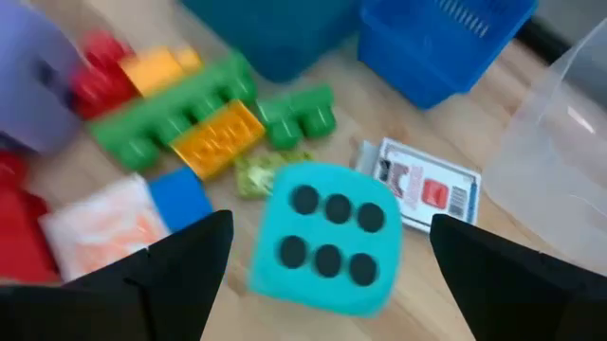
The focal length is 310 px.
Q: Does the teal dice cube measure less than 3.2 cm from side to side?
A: No.
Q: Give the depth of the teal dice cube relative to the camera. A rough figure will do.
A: 17 cm.
